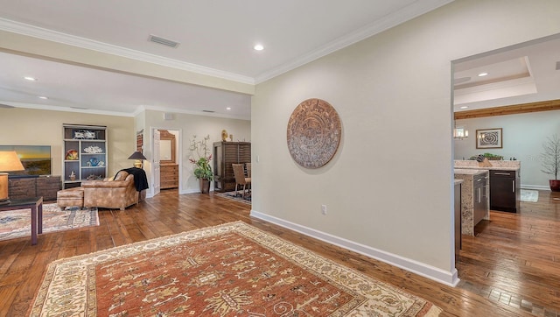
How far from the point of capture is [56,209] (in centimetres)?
518

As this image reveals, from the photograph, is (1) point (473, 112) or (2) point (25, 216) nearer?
(2) point (25, 216)

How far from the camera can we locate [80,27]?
2648 mm

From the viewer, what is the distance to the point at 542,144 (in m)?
7.19

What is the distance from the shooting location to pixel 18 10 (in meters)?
2.33

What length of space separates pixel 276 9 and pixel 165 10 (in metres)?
1.09

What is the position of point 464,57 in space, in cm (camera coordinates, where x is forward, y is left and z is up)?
(205, -160, 88)

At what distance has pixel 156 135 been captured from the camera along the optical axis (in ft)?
23.1

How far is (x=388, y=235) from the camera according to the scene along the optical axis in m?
2.61

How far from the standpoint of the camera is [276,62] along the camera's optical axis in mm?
3707

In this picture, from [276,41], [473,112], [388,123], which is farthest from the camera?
[473,112]

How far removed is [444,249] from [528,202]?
17.4 feet

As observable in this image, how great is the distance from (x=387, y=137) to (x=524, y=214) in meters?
4.13

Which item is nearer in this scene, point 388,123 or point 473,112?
point 388,123

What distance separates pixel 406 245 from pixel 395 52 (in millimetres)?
2034

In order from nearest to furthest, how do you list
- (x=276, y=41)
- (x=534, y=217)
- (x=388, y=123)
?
(x=388, y=123) → (x=276, y=41) → (x=534, y=217)

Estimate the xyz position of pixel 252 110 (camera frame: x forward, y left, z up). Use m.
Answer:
(4.62, 0.54, 0.93)

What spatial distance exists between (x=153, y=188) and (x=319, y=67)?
19.6 feet

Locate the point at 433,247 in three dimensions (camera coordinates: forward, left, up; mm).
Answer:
(2266, -1468, -849)

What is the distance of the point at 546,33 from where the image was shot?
172cm

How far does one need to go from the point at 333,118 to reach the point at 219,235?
2297mm

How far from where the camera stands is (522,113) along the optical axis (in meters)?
7.31

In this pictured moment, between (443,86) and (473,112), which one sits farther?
(473,112)
